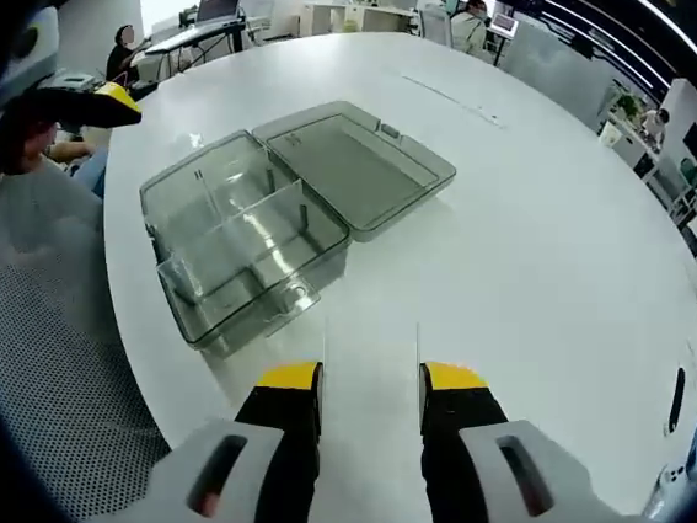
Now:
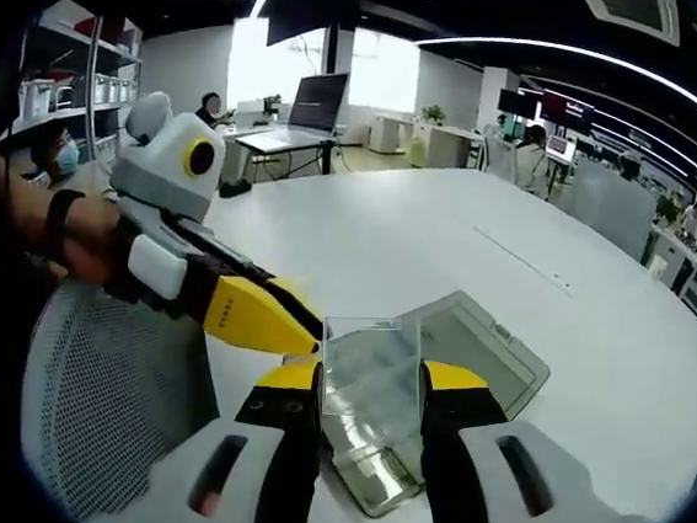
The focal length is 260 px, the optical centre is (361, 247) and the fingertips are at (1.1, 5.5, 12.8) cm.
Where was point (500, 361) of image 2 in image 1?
[390, 163]
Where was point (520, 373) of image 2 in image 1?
[414, 174]
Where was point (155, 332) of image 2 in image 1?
[57, 242]
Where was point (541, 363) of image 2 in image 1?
[442, 161]
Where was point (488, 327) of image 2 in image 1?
[374, 130]
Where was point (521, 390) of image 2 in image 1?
[414, 190]
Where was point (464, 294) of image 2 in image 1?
[348, 104]
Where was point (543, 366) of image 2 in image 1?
[445, 164]
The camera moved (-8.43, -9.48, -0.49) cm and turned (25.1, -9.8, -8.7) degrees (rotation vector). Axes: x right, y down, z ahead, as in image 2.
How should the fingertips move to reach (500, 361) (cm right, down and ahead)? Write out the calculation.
In image 1: (390, 163)
Lens distortion: too large to triangulate
Depth by eye: about 23.8 cm
Right of the camera: about 15.4 cm
Down from the camera: about 12.5 cm
Offset = (right, down, depth) - fingertips = (15.4, 12.5, 23.8) - (1.1, 5.5, 12.8) = (14.3, 7.0, 11.0) cm
Between the fingers? no
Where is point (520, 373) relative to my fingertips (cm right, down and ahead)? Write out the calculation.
In image 1: (414, 174)
Lens distortion: too large to triangulate
Depth by eye: about 21.9 cm
Right of the camera: about 17.2 cm
Down from the camera: about 13.6 cm
Offset = (right, down, depth) - fingertips = (17.2, 13.6, 21.9) - (1.1, 5.5, 12.8) = (16.1, 8.1, 9.1) cm
Between the fingers? no
